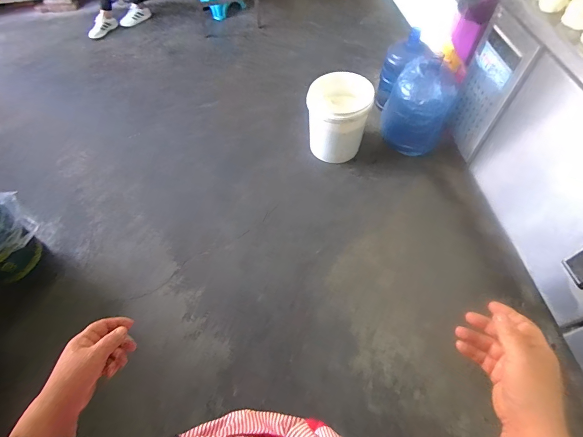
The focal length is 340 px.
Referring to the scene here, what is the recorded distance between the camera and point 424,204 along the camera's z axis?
66.37 inches

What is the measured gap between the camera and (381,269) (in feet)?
5.192

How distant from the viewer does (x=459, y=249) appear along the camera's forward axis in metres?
1.543

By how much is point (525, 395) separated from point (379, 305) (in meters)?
1.144

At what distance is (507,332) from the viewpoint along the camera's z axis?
38.8cm

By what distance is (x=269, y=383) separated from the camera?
1291 mm

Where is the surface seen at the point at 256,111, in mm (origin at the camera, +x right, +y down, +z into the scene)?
(-236, -705, 2238)

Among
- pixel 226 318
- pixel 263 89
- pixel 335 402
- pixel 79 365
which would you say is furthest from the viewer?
pixel 263 89

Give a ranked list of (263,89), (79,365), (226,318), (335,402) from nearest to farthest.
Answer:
(79,365)
(335,402)
(226,318)
(263,89)

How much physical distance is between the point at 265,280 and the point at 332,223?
44.6 cm

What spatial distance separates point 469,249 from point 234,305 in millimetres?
1037

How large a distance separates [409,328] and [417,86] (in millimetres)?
1085

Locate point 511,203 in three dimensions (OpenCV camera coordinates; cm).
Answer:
(86.9, -6.2, 143.3)

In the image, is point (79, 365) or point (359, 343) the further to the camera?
point (359, 343)

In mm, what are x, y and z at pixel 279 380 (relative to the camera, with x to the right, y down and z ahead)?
(-52, 619, 1304)

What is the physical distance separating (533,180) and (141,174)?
1.783 m

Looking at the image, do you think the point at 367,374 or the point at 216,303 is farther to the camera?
the point at 216,303

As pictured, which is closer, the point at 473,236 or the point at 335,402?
the point at 335,402

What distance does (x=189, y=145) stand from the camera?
2.105 m

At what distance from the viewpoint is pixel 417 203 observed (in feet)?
5.566

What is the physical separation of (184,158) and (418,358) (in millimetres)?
1602

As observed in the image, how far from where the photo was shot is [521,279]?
1.426m

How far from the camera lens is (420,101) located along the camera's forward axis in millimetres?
1635
